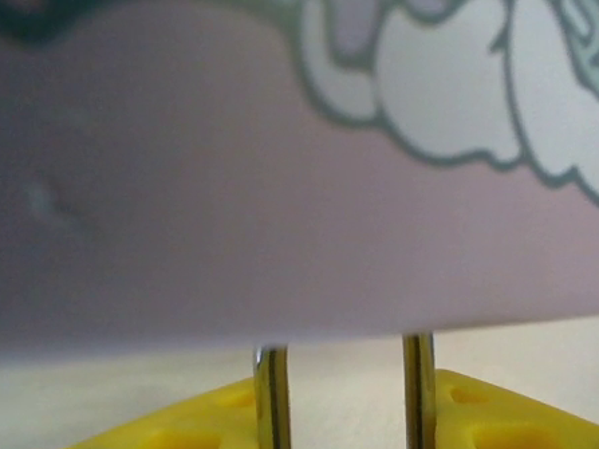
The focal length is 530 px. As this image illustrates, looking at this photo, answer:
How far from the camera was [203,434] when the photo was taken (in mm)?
74

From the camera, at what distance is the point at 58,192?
3.39 inches

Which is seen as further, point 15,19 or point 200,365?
point 200,365

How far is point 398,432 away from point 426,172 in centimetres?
7.6

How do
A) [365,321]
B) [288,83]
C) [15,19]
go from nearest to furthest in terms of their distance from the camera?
[15,19], [288,83], [365,321]

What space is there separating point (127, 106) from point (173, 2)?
1.9cm

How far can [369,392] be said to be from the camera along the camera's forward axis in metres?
0.141

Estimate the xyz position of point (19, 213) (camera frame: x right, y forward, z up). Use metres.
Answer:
(-0.043, 0.084, 0.002)

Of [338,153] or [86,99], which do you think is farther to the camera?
[338,153]

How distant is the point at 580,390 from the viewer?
21.8cm

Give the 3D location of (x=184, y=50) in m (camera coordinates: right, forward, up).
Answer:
(-0.020, 0.090, 0.030)

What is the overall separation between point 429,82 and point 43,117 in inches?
3.29

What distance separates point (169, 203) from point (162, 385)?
0.121ft

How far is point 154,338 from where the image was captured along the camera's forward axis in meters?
0.101

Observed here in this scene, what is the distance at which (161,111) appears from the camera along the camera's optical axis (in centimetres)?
9.1

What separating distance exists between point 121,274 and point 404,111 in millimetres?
71

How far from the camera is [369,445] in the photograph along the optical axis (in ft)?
0.478

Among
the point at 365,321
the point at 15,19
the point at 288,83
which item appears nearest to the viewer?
the point at 15,19

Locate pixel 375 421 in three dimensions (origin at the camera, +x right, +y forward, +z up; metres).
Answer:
(0.021, 0.145, -0.054)

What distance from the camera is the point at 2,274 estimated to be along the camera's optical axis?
0.282 ft

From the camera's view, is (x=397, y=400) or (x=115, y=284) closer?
(x=115, y=284)

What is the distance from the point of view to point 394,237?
0.131m

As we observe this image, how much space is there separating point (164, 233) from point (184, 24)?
3.7 centimetres
